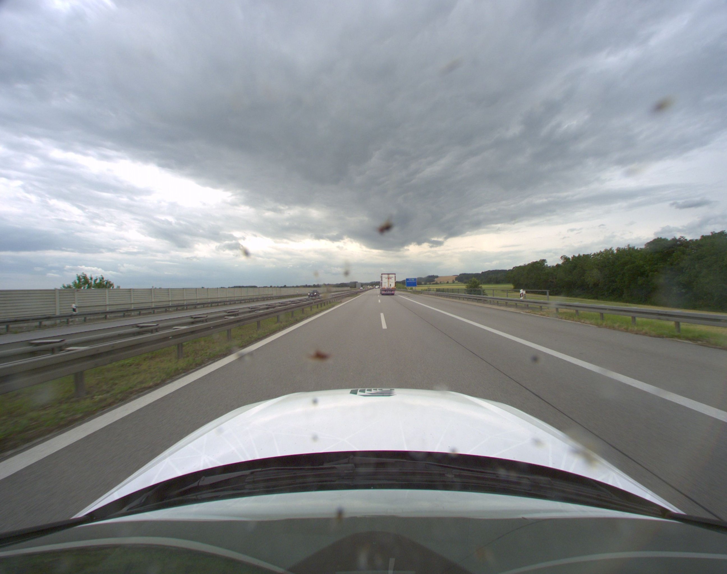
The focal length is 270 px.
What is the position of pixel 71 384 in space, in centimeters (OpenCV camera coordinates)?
(-476, 156, 436)

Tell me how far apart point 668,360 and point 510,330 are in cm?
397

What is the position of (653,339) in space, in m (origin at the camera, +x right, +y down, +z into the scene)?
(8.02, 1.50, 7.67)

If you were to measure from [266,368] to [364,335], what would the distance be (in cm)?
388

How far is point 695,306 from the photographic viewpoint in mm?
69719

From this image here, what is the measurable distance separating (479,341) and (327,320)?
23.8 ft

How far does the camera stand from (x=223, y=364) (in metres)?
5.55

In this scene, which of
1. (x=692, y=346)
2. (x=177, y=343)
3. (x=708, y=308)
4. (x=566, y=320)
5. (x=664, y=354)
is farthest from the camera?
(x=708, y=308)

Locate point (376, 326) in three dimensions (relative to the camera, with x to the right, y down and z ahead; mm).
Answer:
(308, 1589, 10760)

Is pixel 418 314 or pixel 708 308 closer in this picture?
pixel 418 314

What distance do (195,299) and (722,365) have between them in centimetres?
3543

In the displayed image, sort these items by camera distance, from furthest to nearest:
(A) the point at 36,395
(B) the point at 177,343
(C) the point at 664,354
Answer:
(C) the point at 664,354
(B) the point at 177,343
(A) the point at 36,395

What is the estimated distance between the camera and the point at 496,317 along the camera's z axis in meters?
13.4

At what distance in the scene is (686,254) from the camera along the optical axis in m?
71.7

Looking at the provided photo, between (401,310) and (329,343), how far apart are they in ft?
35.7

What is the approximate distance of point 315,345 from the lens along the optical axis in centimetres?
716

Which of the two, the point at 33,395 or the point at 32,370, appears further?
the point at 33,395

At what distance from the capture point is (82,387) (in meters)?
4.00

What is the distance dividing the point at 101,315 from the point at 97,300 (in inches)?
82.5

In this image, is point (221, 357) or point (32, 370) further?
point (221, 357)

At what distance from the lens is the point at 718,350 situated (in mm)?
6305

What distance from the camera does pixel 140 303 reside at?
75.0ft

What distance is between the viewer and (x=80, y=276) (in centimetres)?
2317
